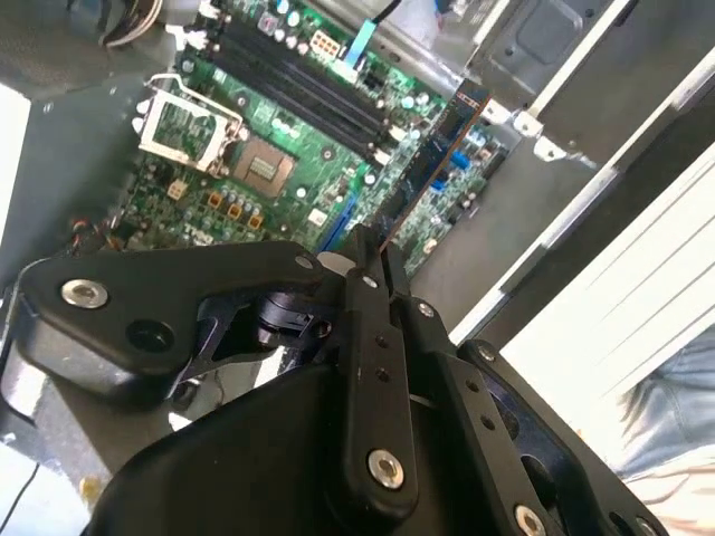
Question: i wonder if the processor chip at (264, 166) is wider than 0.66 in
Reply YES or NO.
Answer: YES

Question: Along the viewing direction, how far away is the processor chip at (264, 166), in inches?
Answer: approximately 14.0 in

